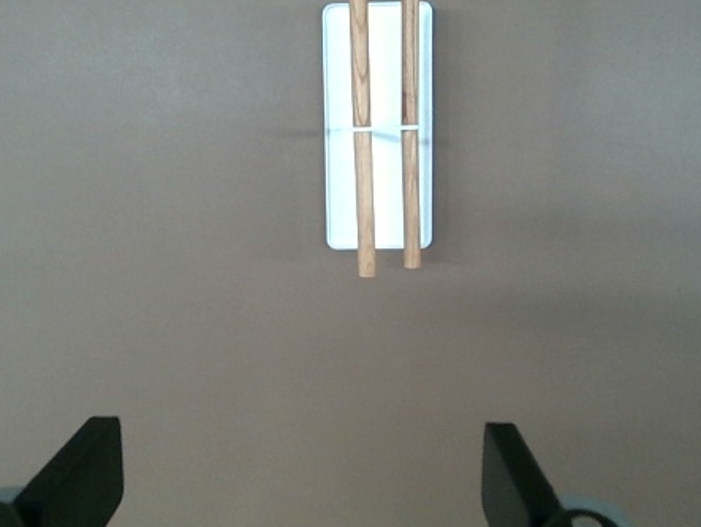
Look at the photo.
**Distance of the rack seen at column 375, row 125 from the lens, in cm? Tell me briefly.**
53.3 cm.

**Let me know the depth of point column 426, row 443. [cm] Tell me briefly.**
65.3 cm.

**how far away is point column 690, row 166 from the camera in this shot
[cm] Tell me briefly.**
Roughly 59.0 cm from the viewpoint.

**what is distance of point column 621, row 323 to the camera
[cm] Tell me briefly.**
About 62.2 cm from the camera.

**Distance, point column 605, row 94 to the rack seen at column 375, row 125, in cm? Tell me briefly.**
I'd say 23.0 cm.

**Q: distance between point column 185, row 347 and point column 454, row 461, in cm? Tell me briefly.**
Estimated: 30.5 cm.

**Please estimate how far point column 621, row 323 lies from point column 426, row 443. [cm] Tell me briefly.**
roughly 23.3 cm

